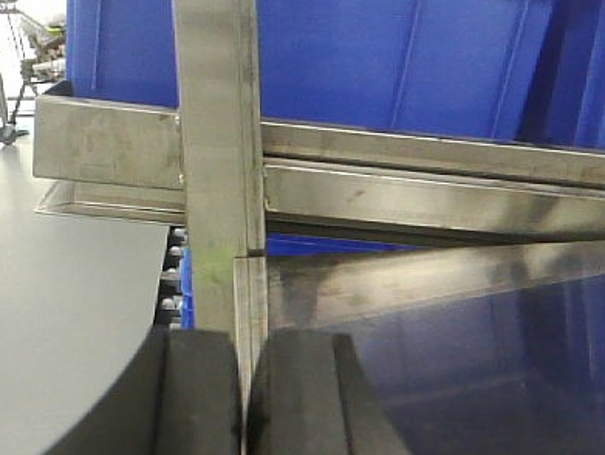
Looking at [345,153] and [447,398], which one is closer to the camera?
[447,398]

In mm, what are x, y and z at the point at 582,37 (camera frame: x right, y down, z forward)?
(254, -174, 733)

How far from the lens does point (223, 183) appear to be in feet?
1.937

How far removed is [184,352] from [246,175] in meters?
0.493

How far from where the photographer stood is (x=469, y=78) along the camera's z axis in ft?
2.420

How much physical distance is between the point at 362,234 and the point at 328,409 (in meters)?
0.541

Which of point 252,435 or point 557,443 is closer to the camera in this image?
point 252,435

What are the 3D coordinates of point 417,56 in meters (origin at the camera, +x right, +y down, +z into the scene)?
(0.105, -0.158, 0.722)

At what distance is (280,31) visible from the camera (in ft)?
2.266

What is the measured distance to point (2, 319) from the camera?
79.69 inches

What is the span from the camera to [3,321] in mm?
2013

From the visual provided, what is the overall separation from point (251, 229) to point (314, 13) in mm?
218

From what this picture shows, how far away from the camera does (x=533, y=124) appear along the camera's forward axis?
0.819 meters

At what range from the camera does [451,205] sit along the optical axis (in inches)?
25.06

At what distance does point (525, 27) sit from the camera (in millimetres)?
727

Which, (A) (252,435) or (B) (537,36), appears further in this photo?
(B) (537,36)

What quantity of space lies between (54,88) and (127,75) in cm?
6.7
